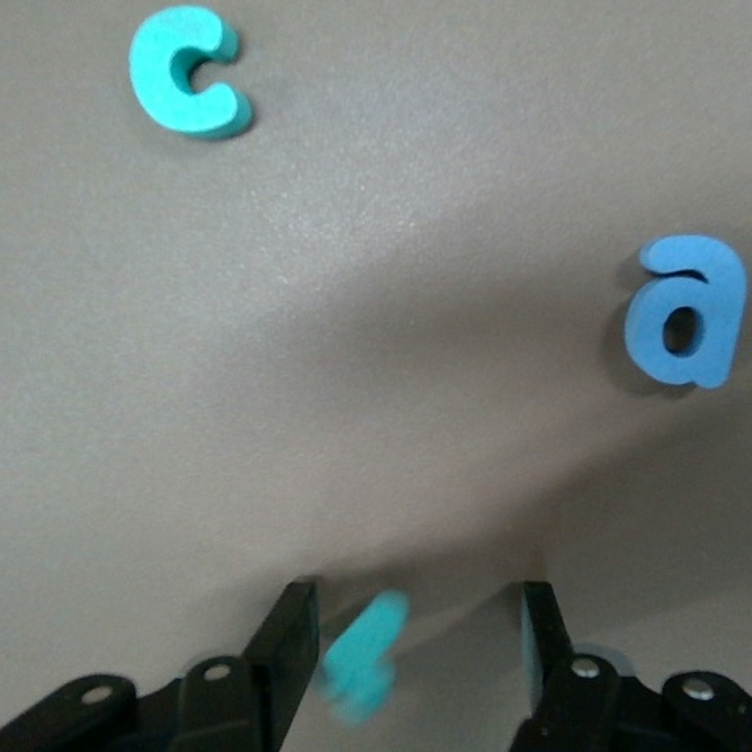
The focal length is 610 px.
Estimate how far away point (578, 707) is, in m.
0.101
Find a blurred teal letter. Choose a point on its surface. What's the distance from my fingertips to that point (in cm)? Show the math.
Where the fingertips would meet: at (417, 612), depth ≈ 16.4 cm
Blurred teal letter: at (367, 660), depth ≈ 14.4 cm
Ahead = object depth - fingertip depth = 14.4 - 16.4 = -2.0 cm
Right of the fingertips ≈ -1.1 cm
Down from the fingertips ≈ 0.4 cm
Total distance = √(ahead² + right² + down²) = √((-2.0)² + (-1.1)² + 0.4²) = 2.3 cm
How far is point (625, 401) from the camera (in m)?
0.146
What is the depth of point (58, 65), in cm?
13.3
